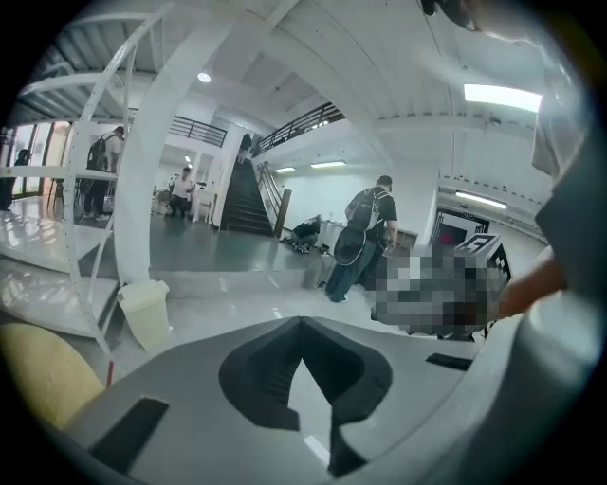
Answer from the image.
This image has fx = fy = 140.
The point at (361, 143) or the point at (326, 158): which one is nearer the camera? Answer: I'd say the point at (361, 143).
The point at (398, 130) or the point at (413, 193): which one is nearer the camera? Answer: I'd say the point at (398, 130).
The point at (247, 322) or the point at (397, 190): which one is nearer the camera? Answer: I'd say the point at (247, 322).
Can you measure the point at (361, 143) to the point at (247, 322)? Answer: ~12.3 ft
